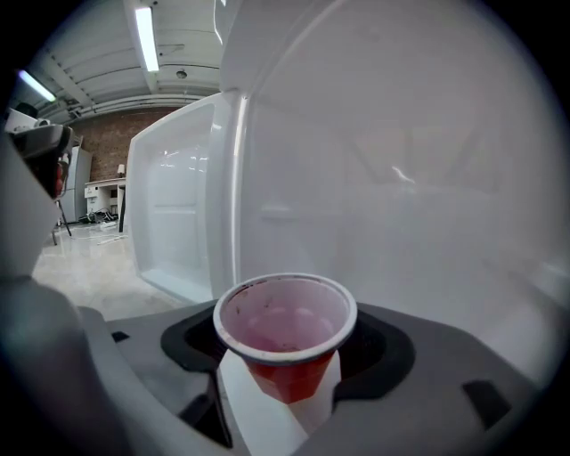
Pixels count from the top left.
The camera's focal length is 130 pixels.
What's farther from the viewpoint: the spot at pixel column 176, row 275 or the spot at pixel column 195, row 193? the spot at pixel column 176, row 275
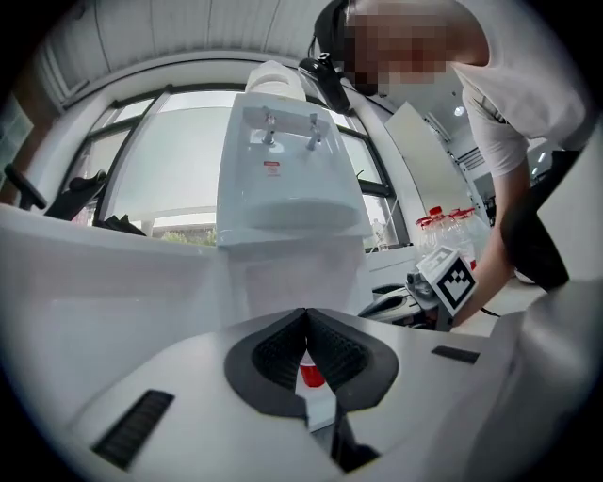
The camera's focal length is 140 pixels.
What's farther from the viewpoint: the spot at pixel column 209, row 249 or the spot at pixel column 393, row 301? the spot at pixel column 393, row 301
